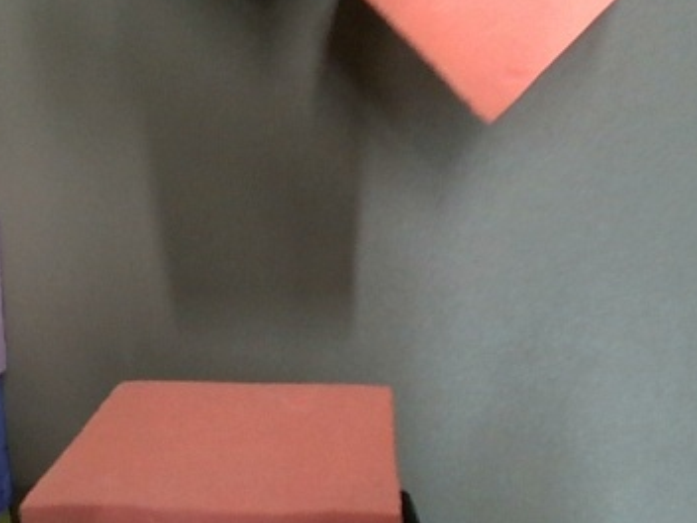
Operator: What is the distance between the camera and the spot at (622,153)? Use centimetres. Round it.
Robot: It's roughly 24 centimetres from the lens.
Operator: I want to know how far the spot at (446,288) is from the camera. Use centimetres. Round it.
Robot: 26 centimetres or so.
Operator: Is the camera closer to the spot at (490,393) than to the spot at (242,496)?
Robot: No.
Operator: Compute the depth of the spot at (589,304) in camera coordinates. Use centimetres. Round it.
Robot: About 26 centimetres.
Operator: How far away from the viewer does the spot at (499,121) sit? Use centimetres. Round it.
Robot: The depth is 25 centimetres.
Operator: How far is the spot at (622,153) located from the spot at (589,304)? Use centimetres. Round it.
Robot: Straight line: 5 centimetres.
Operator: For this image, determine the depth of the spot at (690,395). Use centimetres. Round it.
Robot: I'd estimate 26 centimetres.
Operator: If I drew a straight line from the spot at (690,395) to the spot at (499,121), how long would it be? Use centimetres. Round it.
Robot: 11 centimetres
